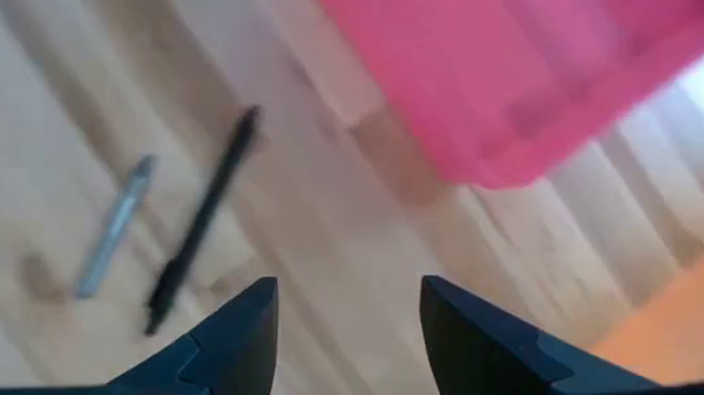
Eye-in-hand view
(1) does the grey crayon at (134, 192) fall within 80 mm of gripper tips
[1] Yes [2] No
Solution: 2
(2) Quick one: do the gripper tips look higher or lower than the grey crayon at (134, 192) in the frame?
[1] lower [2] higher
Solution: 1
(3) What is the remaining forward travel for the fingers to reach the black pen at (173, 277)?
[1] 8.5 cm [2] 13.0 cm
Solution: 2
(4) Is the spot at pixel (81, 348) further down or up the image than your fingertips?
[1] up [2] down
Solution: 2
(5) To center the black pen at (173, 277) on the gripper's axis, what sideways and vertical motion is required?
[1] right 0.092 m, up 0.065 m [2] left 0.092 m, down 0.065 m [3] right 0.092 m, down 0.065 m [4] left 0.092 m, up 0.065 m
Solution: 2
